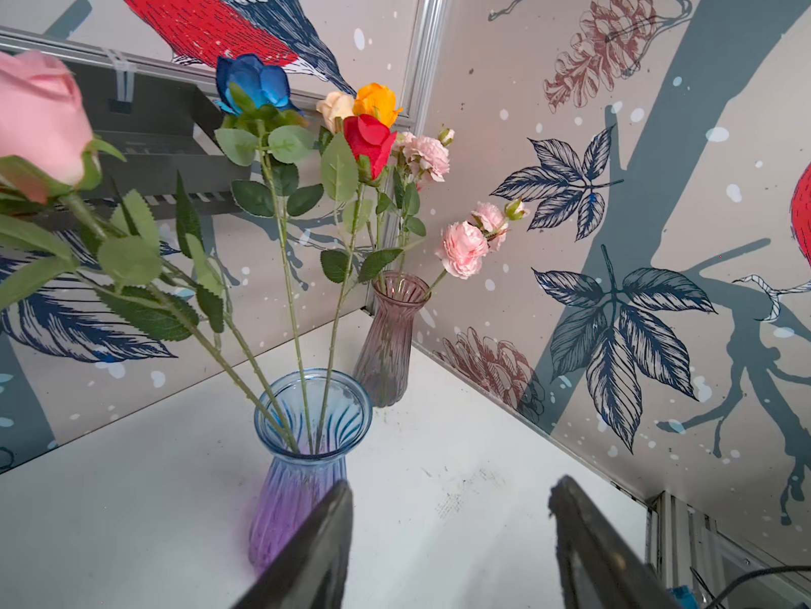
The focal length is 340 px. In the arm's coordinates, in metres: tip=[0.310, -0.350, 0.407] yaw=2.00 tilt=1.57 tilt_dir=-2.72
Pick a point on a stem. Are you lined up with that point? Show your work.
Stem: pixel (266, 161)
Spot straight below the gripper: below the image
Offset right in the image ≈ -0.171 m
Offset up in the image ≈ 0.272 m
Image right, in the arm's axes = (cos(yaw), sin(yaw)) = (cos(2.00), sin(2.00)) = (-0.416, 0.909)
Image up, in the arm's axes = (-sin(yaw), cos(yaw)) = (-0.909, -0.416)
Move = offset right × image right + offset up × image up = -0.171 × (-0.416, 0.909) + 0.272 × (-0.909, -0.416) = (-0.176, -0.269) m
Goal = tip + move = (0.310, -0.350) + (-0.176, -0.269) = (0.134, -0.619) m
Distance to move = √((-0.176)² + (-0.269)²) = 0.321 m
Lined up (within 0.02 m)? 0.321 ≥ 0.02, so no
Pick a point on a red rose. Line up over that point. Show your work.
Red rose: pixel (371, 138)
Spot straight below the gripper: below the image
Offset right in the image ≈ -0.087 m
Offset up in the image ≈ 0.297 m
Image right, in the arm's axes = (cos(yaw), sin(yaw)) = (cos(2.00), sin(2.00)) = (-0.416, 0.909)
Image up, in the arm's axes = (-sin(yaw), cos(yaw)) = (-0.909, -0.416)
Move = offset right × image right + offset up × image up = -0.087 × (-0.416, 0.909) + 0.297 × (-0.909, -0.416) = (-0.234, -0.203) m
Goal = tip + move = (0.310, -0.350) + (-0.234, -0.203) = (0.076, -0.553) m
Distance to move = √((-0.234)² + (-0.203)²) = 0.310 m
Lined up to begin with (within 0.02 m)? 0.310 ≥ 0.02, so no
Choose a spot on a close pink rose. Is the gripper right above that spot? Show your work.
Close pink rose: pixel (462, 250)
Spot straight below the gripper: below the image
Offset right in the image ≈ 0.038 m
Offset up in the image ≈ 0.384 m
Image right, in the arm's axes = (cos(yaw), sin(yaw)) = (cos(2.00), sin(2.00)) = (-0.416, 0.909)
Image up, in the arm's axes = (-sin(yaw), cos(yaw)) = (-0.909, -0.416)
Move = offset right × image right + offset up × image up = 0.038 × (-0.416, 0.909) + 0.384 × (-0.909, -0.416) = (-0.365, -0.125) m
Goal = tip + move = (0.310, -0.350) + (-0.365, -0.125) = (-0.055, -0.475) m
Distance to move = √((-0.365)² + (-0.125)²) = 0.386 m
Lined up (within 0.02 m)? 0.386 ≥ 0.02, so no
